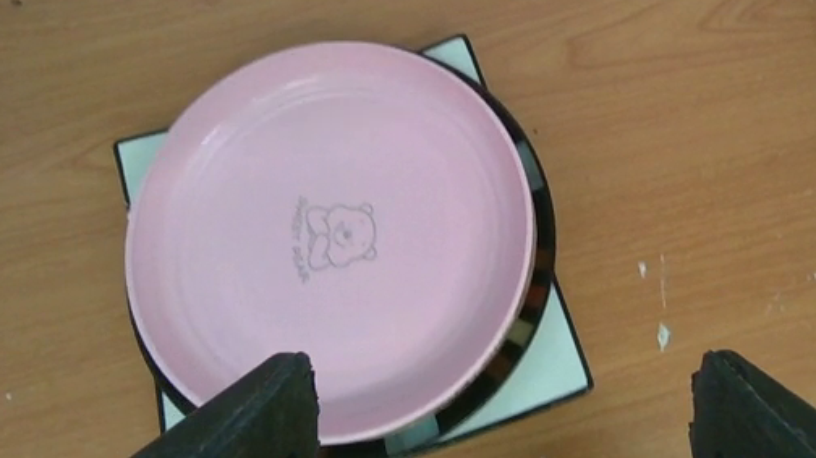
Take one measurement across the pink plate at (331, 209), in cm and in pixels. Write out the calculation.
Real size ≈ 19.8 cm
Opposite edges: (145, 180), (521, 296)
Size in pixels = √((521 - 145)² + (296 - 180)²) = 393 px
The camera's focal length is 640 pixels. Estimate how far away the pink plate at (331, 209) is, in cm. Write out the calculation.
Distance from the camera = focal length × real size / size in pixels = 640 × 19.8 / 393 = 32.2 cm
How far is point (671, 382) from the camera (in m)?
0.341
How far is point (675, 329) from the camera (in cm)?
35.0
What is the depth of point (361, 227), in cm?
33.2
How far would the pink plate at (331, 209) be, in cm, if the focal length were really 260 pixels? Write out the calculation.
Distance from the camera = focal length × real size / size in pixels = 260 × 19.8 / 393 = 13.1 cm
